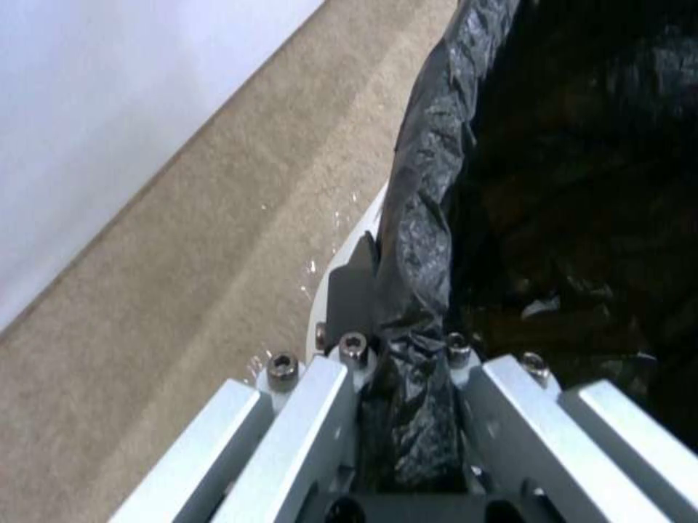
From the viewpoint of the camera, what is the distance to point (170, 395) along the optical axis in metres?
0.361

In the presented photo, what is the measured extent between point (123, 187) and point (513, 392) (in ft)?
1.380

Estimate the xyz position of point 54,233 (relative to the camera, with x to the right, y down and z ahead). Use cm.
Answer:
(-27.2, -2.0, 32.7)

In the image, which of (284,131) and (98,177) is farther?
(284,131)

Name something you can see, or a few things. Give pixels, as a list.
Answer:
- black bag (414, 239)

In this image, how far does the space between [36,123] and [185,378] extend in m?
0.210

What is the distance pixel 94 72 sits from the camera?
28.7cm

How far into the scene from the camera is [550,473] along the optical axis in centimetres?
5.9

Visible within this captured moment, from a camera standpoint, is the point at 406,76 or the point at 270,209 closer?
the point at 270,209

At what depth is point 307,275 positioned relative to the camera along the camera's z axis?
0.453m

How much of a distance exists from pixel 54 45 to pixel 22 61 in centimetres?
2.2

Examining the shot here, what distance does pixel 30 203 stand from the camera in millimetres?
290

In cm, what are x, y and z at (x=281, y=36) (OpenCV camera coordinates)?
(-10.0, -25.4, 53.3)

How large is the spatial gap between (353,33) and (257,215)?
1.160 feet

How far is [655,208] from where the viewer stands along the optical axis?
19.9 centimetres

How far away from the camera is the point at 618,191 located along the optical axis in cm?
20.2

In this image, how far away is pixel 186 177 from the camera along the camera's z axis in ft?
1.471

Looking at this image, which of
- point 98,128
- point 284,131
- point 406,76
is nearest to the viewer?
point 98,128
